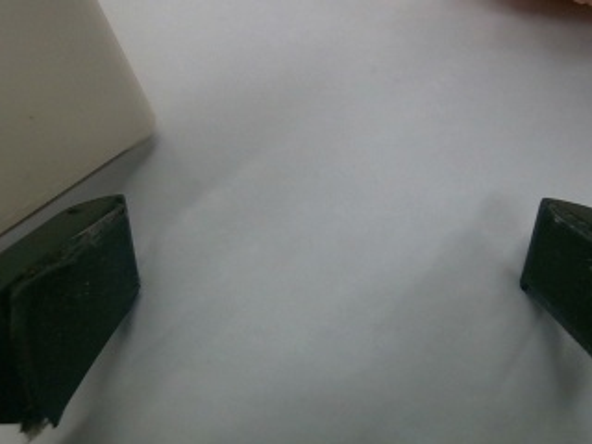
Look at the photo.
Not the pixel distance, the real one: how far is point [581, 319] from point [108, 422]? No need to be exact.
4 inches.
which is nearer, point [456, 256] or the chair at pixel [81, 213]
I can't see the chair here.
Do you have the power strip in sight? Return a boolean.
False
